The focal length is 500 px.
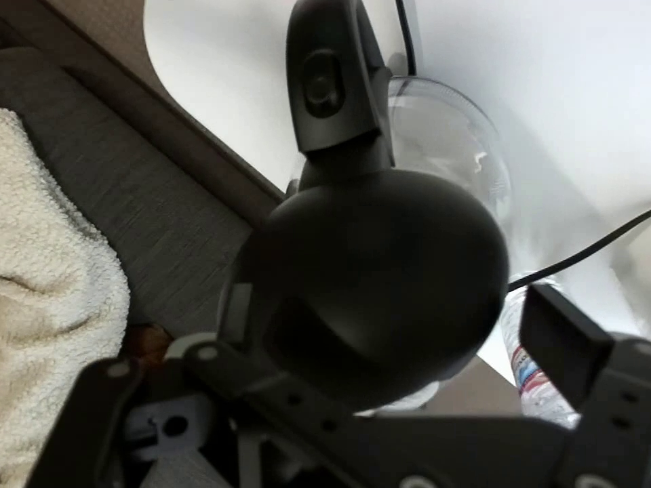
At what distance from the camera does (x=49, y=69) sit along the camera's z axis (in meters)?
0.890

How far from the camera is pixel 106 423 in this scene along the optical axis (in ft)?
0.291

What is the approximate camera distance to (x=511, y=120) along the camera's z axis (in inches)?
16.09

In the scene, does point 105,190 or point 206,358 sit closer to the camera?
point 206,358

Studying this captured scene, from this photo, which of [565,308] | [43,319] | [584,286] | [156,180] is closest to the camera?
[565,308]

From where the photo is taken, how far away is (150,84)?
122.6cm

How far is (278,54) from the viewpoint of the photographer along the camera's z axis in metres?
0.412

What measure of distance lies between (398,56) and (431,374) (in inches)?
11.75

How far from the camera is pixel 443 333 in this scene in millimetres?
170

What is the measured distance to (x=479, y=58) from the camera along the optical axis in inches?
15.43

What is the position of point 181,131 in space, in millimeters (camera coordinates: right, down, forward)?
(-338, -265, 1149)

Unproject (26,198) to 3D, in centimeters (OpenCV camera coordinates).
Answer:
(-50.3, -7.6, 80.7)

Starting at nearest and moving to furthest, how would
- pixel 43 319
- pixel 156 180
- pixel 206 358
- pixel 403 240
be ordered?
pixel 206 358, pixel 403 240, pixel 43 319, pixel 156 180

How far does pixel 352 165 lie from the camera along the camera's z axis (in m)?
0.216

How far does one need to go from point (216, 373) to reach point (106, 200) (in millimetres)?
858

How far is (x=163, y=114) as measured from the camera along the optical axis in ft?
3.734

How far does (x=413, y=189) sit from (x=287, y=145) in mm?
269

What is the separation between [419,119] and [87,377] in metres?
0.290

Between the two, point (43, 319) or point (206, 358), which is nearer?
point (206, 358)

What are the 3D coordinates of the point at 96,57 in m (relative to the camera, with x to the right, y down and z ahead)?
(-0.521, -0.425, 1.106)

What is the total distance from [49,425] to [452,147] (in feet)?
2.628

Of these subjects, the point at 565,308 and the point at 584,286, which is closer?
the point at 565,308

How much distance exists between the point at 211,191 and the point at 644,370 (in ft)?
3.403
